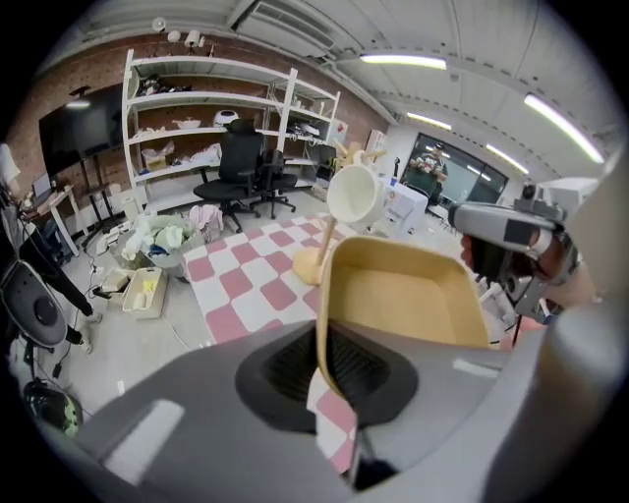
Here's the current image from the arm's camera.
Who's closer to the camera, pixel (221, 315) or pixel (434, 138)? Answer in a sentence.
Measured from the camera, the closer of pixel (221, 315) and pixel (434, 138) is pixel (221, 315).

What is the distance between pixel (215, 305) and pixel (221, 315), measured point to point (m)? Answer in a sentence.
A string stretched from pixel (215, 305) to pixel (221, 315) would measure 0.03 m.

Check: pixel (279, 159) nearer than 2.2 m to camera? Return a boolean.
true

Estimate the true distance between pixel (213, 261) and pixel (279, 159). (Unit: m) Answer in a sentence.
The actual distance between pixel (213, 261) and pixel (279, 159) is close to 1.78 m.

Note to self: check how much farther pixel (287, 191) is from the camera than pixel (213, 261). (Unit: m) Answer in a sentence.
The depth offset of pixel (287, 191) relative to pixel (213, 261) is 2.30 m.

